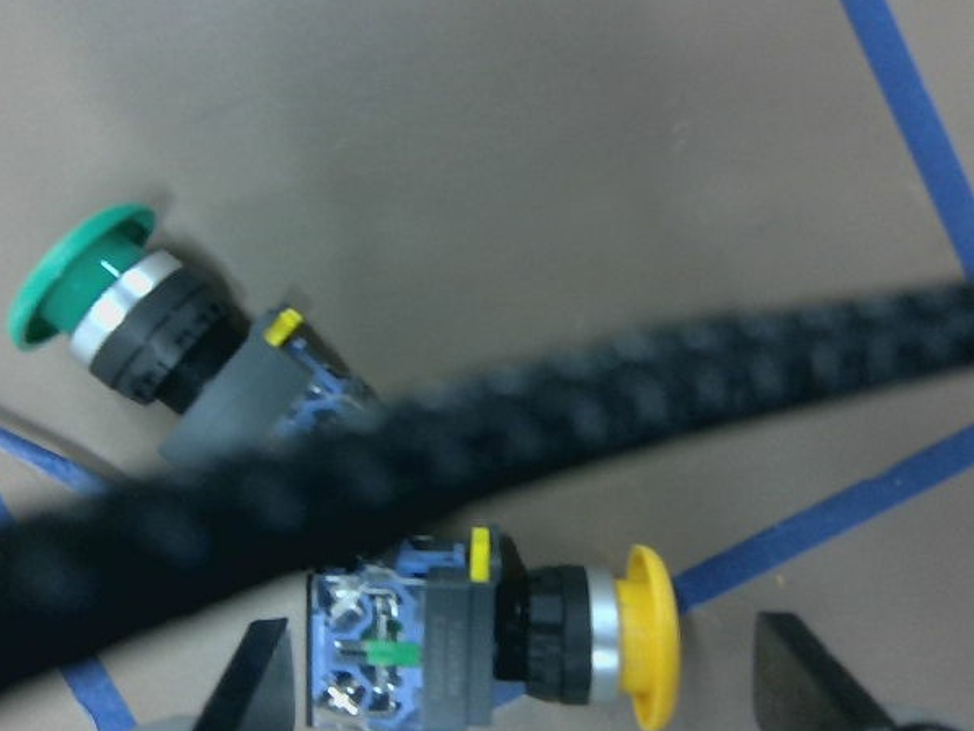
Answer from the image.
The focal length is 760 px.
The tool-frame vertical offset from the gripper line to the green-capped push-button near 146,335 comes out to 6.3 cm up.
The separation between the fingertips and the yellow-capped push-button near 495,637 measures 0.6 cm.
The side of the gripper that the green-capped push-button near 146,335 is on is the left.
